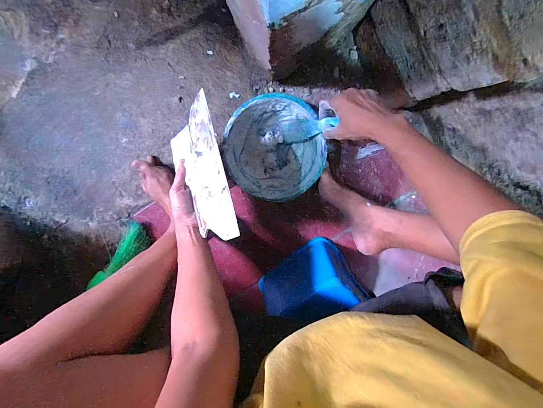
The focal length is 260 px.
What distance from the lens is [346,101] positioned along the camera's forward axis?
40.8 cm

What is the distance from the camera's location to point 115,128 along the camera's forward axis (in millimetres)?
575

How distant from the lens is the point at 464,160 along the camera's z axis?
20.01 inches

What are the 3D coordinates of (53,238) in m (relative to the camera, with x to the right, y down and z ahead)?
(-0.502, 0.079, 0.604)

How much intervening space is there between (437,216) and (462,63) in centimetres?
18.9

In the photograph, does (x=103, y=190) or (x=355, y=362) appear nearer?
(x=355, y=362)

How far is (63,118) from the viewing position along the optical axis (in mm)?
581

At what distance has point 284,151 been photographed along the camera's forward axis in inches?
22.74

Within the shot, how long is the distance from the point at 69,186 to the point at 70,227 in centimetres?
9.8

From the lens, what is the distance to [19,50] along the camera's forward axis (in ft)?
1.86

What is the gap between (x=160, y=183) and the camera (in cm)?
54.9

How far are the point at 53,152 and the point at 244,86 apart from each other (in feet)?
1.50

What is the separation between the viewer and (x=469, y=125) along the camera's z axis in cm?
44.2

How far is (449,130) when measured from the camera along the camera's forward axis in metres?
0.50

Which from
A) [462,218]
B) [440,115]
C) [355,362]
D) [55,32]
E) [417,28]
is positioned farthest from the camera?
[55,32]

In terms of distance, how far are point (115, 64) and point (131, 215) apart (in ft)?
1.08

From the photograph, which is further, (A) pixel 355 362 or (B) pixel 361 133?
(B) pixel 361 133

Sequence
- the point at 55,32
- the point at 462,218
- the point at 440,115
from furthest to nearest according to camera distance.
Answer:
1. the point at 55,32
2. the point at 440,115
3. the point at 462,218

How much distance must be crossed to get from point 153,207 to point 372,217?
475mm

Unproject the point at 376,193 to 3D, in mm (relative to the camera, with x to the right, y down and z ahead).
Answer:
(240, -24, 597)

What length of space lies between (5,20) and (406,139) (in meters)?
0.84

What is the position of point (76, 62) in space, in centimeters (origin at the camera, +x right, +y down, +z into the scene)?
(-42.1, -30.5, 56.6)
